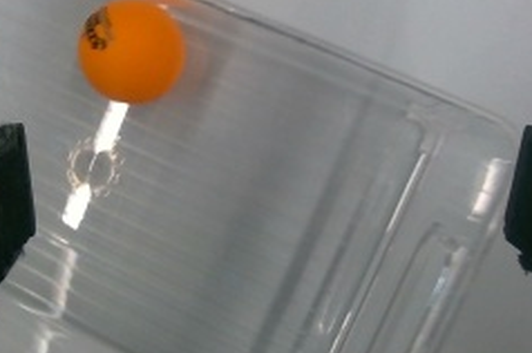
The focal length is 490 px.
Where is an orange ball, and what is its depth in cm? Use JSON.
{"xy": [130, 50], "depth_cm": 17.1}
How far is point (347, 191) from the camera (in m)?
0.201
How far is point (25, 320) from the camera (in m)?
0.233
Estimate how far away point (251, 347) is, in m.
0.213
